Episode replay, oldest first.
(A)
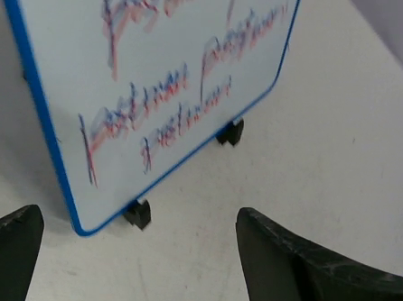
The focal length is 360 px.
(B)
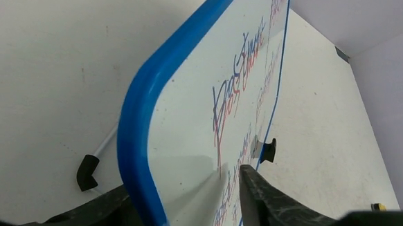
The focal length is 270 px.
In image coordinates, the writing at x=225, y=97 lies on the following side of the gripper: right.
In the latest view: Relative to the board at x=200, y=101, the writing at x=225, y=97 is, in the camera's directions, 0.010 m right, 0.006 m up and 0.028 m forward.
